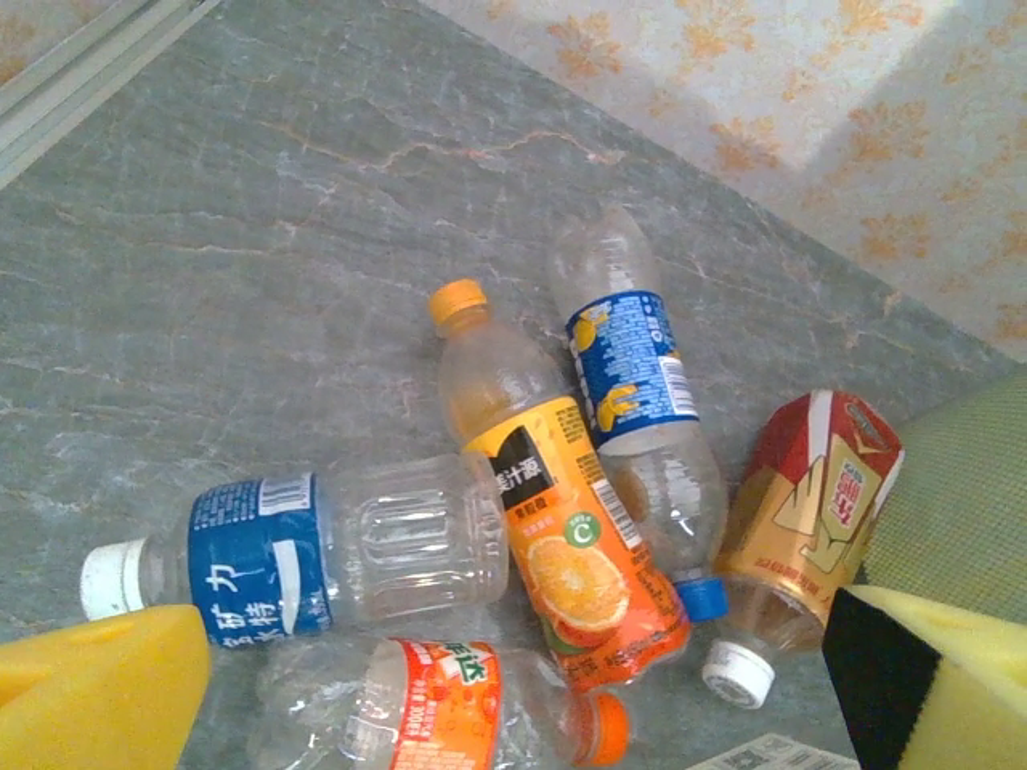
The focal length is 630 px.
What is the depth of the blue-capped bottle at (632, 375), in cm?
34.6
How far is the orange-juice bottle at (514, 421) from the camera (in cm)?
29.5
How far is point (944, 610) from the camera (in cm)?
8.0
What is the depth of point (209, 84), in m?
0.378
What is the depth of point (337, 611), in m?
0.241
